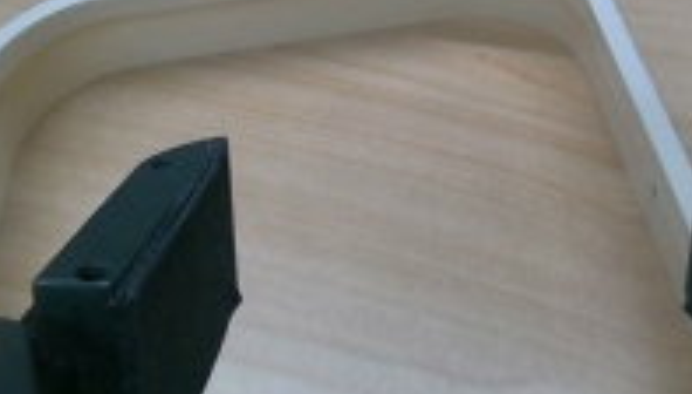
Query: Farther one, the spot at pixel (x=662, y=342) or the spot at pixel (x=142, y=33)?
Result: The more distant is the spot at pixel (x=142, y=33).
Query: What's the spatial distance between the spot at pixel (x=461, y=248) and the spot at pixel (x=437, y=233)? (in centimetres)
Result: Approximately 0.7 cm.
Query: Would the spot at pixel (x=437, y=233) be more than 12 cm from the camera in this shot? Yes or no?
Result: Yes
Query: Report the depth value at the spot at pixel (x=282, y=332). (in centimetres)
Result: That's 18.3 cm.
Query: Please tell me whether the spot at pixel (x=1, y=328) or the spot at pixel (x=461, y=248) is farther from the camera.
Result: Probably the spot at pixel (x=461, y=248).
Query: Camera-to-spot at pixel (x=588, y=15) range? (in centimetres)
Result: 19.0 cm or so.
